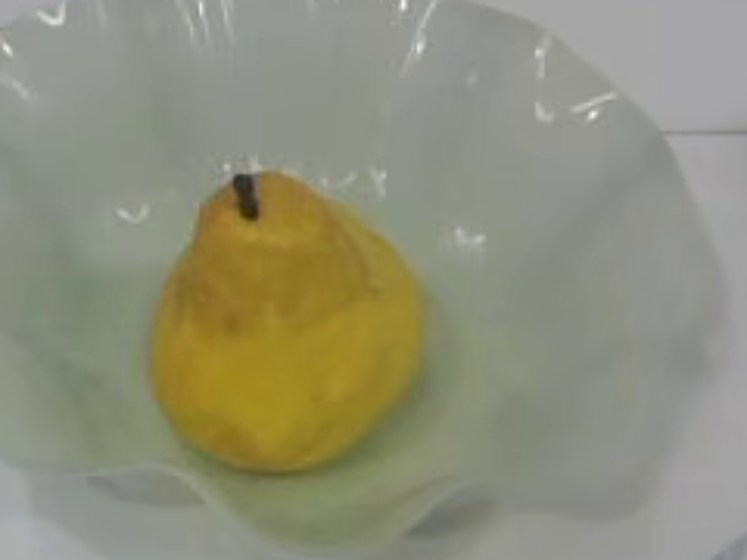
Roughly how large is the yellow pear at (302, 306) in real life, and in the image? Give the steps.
Actual span ≈ 7.1 cm
Endpoints: (225, 462), (350, 211)
Span in pixels = √((350 - 225)² + (462 - 211)²) = 280 px
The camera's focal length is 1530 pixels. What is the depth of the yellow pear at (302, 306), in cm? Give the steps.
Distance = focal length · actual span / span in pixels = 1530 · 7.1 / 280 = 38.8 cm
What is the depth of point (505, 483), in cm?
40.3
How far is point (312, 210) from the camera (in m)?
0.36
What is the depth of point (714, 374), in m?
0.47
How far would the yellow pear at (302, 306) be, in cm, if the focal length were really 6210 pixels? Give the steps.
Distance = focal length · actual span / span in pixels = 6210 · 7.1 / 280 = 157.5 cm
